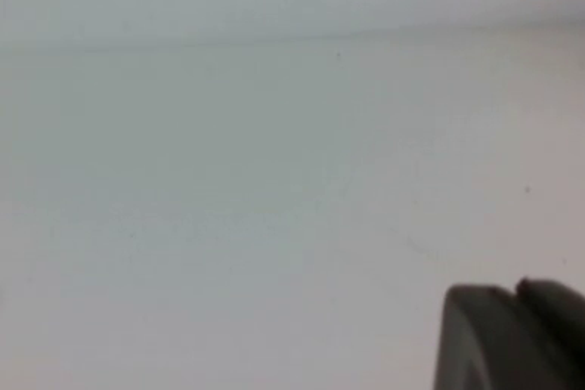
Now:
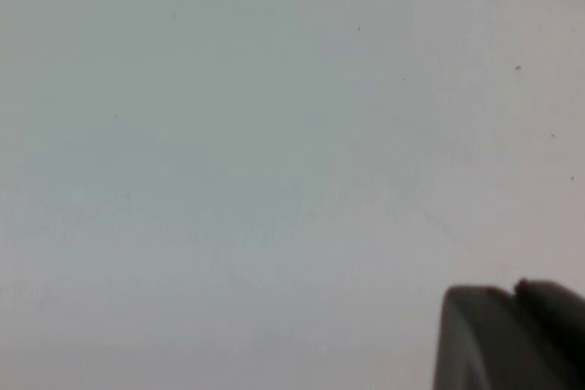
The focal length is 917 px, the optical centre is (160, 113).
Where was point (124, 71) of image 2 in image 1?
[142, 185]
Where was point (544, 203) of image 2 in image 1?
hidden
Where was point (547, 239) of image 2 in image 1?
hidden
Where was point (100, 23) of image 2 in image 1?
[118, 136]
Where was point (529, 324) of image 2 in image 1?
on the gripper
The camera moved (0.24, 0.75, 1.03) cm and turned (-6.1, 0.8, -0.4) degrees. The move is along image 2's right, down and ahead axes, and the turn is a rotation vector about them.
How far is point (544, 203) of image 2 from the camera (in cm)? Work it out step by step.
Same point in image 1: hidden, so can't triangulate
Estimated depth ~ 38.5 cm
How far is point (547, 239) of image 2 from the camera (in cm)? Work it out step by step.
Same point in image 1: hidden, so can't triangulate
Estimated depth ~ 36.9 cm
